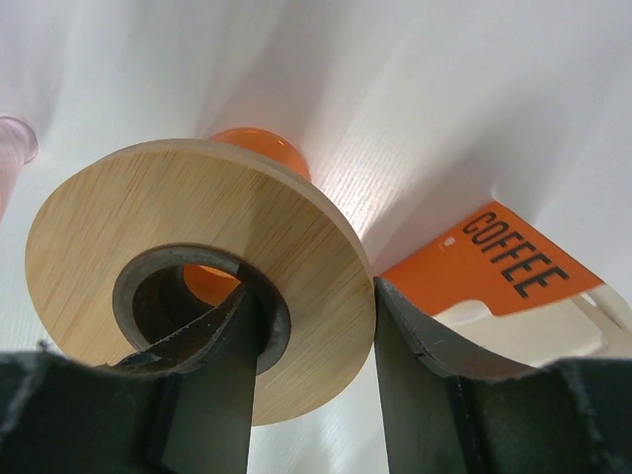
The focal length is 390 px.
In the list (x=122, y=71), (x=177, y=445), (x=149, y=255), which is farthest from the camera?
(x=122, y=71)

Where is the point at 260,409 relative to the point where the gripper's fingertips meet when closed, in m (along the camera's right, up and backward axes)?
(-0.023, -0.050, -0.003)

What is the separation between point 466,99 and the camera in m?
0.26

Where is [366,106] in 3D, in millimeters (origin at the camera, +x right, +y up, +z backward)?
(31, 90, -259)

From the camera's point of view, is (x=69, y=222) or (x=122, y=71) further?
(x=122, y=71)

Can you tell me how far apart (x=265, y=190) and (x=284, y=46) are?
0.17 metres

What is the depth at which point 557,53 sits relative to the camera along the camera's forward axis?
25.0 cm

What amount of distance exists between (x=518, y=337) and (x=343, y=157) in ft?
0.54

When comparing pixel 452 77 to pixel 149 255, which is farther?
pixel 452 77

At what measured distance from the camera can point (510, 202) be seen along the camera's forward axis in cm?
29.1

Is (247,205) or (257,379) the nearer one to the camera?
(247,205)

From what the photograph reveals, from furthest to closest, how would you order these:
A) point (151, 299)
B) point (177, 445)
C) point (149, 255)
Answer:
point (151, 299)
point (149, 255)
point (177, 445)

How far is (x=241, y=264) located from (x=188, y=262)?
1.7cm

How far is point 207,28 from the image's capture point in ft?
0.78

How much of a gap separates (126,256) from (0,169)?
22.3 centimetres

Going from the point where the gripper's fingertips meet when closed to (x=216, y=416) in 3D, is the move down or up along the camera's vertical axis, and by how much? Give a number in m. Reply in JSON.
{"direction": "down", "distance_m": 0.020}

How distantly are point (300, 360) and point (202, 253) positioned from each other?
0.05 metres

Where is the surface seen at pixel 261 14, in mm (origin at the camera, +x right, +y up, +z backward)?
(-36, 138, -234)

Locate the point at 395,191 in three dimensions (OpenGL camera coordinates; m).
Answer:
(0.055, 0.036, -0.284)

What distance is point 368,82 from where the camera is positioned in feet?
0.83

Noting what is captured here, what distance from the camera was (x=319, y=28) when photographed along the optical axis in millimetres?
239

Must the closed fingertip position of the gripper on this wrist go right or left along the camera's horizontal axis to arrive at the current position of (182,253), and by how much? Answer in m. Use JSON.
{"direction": "left", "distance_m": 0.042}

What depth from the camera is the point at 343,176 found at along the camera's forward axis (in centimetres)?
27.8

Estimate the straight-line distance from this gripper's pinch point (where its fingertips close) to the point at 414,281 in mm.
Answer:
135

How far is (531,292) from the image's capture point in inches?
7.58

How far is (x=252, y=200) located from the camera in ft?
0.36

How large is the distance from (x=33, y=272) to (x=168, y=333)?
0.05 metres
